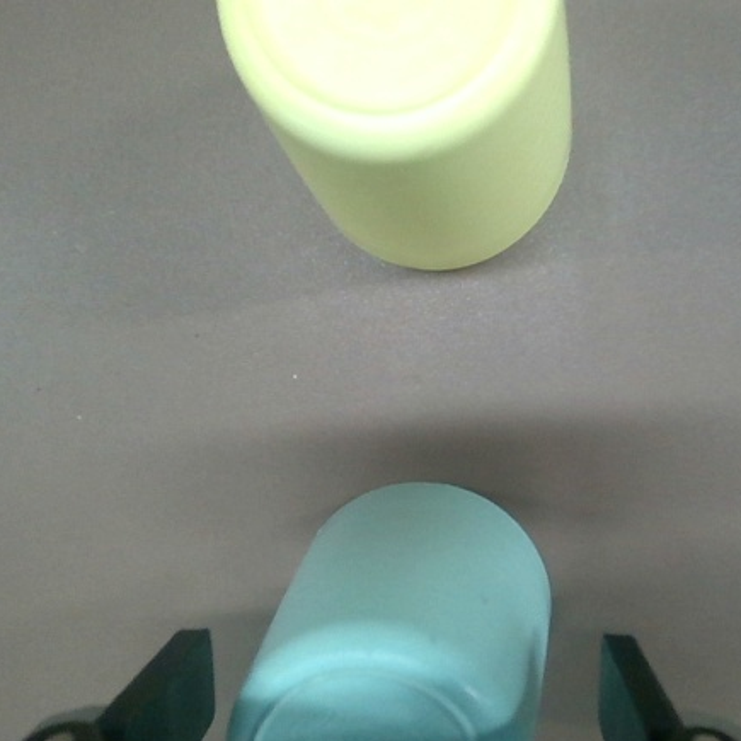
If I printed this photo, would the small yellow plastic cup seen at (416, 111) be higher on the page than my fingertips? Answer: Yes.
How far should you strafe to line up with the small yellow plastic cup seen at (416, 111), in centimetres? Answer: 0.4 centimeters right.
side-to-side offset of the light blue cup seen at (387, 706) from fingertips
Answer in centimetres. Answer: 0.2 centimeters left.
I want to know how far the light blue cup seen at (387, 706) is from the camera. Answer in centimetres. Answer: ~11.3 centimeters.
